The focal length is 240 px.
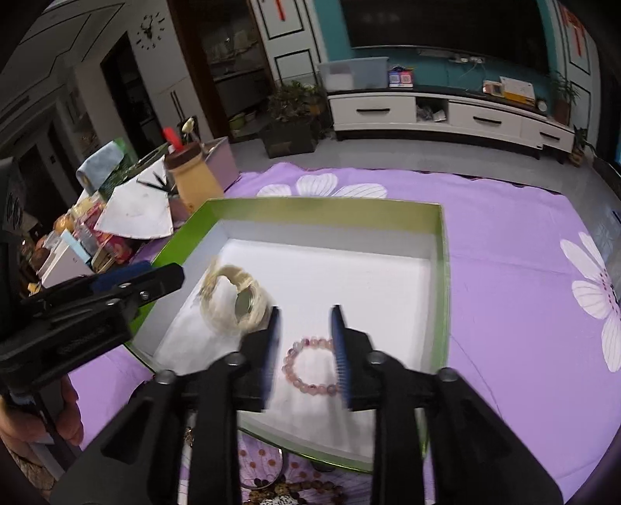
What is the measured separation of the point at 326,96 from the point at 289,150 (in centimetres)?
49.9

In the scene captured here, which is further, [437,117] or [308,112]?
[308,112]

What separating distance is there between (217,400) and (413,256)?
0.231 metres

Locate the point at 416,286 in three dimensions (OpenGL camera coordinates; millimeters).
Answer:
(108, -33, -216)

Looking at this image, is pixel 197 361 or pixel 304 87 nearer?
pixel 197 361

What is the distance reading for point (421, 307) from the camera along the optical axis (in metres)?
0.199

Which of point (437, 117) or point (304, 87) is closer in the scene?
point (437, 117)

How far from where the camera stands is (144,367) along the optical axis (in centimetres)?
21.0

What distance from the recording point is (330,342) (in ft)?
0.643

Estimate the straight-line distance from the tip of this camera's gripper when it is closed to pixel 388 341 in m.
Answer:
0.097

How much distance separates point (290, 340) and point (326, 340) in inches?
1.31

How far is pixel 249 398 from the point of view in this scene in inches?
2.62

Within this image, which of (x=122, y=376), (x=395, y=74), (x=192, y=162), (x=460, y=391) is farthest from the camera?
(x=395, y=74)

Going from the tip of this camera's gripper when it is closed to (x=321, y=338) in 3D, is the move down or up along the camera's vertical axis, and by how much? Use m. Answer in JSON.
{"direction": "down", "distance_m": 0.039}

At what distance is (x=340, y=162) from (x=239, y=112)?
221.7 cm

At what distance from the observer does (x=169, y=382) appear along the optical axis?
0.211 ft

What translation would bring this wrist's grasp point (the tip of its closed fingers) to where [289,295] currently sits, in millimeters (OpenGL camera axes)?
(-19, -8, -116)

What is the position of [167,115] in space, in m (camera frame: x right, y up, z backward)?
(-1.691, 1.661, -2.171)

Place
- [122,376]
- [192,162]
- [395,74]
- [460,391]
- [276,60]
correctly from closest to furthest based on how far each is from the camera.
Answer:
[460,391] → [122,376] → [192,162] → [395,74] → [276,60]

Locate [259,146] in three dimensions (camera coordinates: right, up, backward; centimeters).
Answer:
(-43.9, 99.1, -204.5)

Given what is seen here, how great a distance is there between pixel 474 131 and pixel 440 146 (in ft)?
0.988

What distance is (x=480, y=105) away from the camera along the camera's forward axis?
104.2 cm

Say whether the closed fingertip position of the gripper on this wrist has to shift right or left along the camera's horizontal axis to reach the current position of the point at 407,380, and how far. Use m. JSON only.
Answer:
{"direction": "right", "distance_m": 0.033}

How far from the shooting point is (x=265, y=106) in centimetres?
320.6

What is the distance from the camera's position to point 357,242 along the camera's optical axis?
253mm

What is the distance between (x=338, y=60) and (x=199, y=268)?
1.928m

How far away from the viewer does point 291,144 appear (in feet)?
5.288
